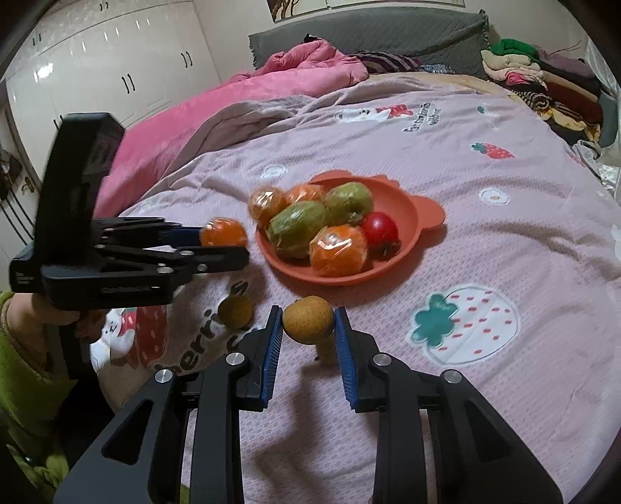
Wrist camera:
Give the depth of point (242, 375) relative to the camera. Looks like 7.3 centimeters.
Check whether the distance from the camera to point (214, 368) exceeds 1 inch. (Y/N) Y
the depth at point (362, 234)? The camera is 16.9 centimeters from point (362, 234).
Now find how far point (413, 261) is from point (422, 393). Close to 11.3 centimeters.
